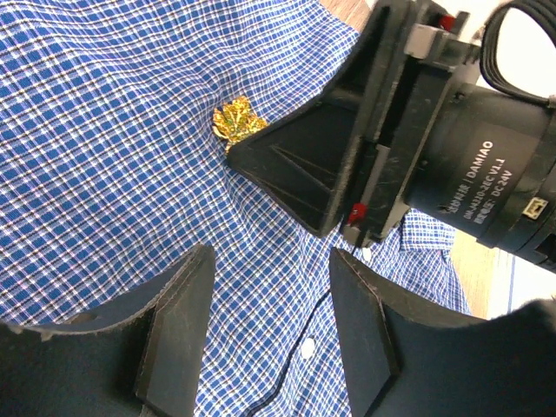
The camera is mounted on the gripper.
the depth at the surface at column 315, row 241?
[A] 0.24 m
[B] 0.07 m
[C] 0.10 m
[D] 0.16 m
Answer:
A
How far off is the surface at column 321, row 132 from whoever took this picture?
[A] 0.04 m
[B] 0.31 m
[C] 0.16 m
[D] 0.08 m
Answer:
C
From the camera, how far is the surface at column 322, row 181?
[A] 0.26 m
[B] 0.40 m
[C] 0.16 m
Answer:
C
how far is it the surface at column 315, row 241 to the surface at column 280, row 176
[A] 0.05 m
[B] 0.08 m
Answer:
B
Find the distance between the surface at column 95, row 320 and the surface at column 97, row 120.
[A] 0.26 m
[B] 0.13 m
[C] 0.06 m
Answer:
B
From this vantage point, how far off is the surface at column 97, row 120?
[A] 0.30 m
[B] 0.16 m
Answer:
B
